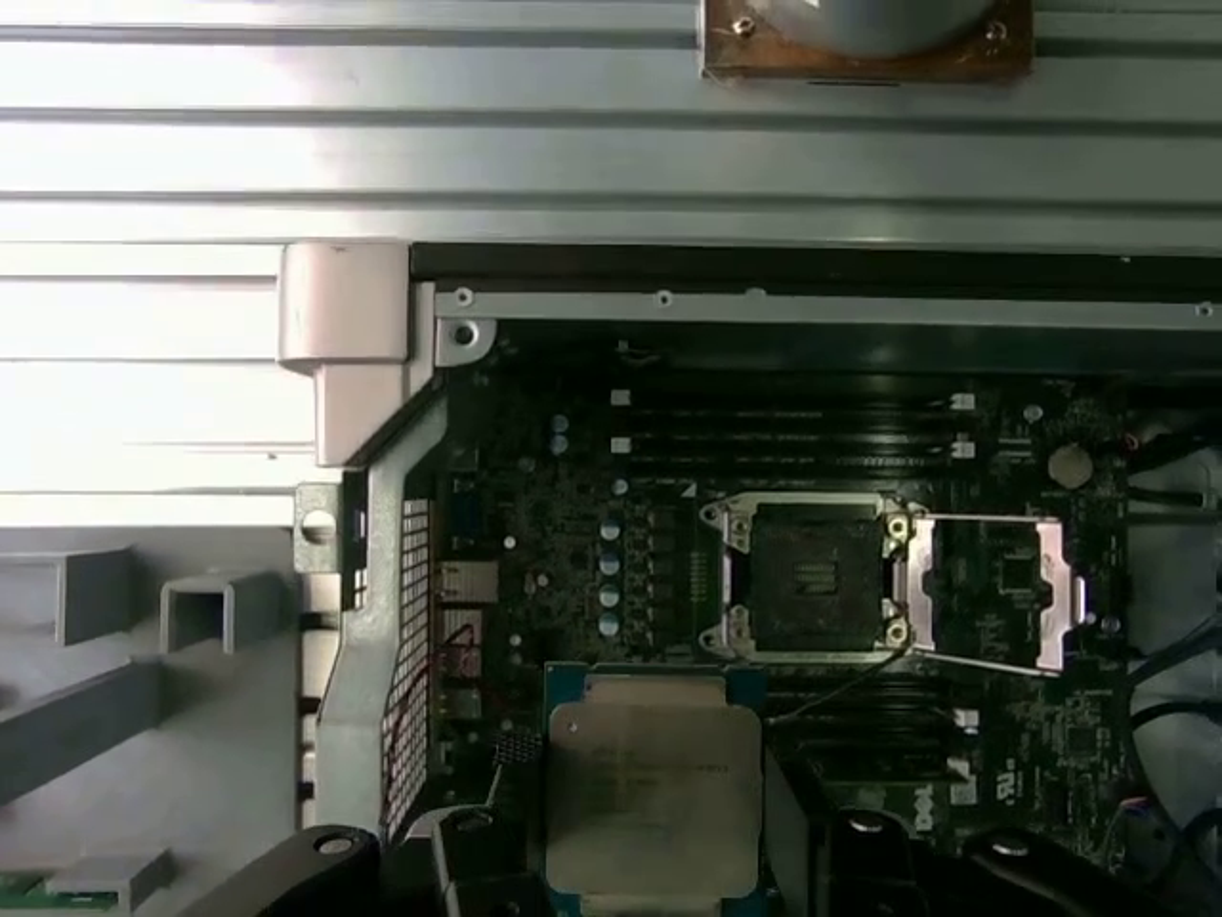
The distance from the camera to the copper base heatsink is 36cm.
